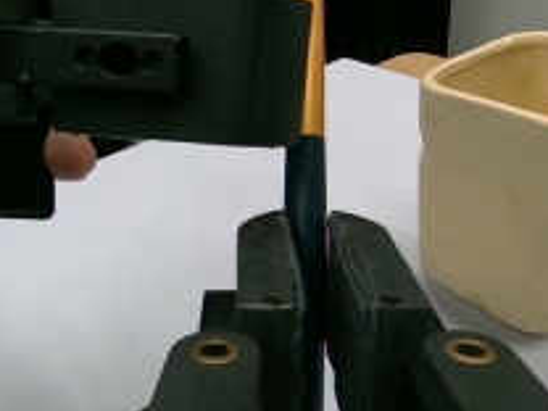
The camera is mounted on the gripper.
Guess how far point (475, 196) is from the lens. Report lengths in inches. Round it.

9 inches from the camera.

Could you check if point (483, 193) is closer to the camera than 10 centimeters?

No

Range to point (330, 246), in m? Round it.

Around 0.09 meters.

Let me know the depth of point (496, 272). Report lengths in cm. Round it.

Around 25 centimeters.

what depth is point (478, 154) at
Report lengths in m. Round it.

Approximately 0.23 meters.

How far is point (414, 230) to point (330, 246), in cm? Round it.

Approximately 26 centimeters.

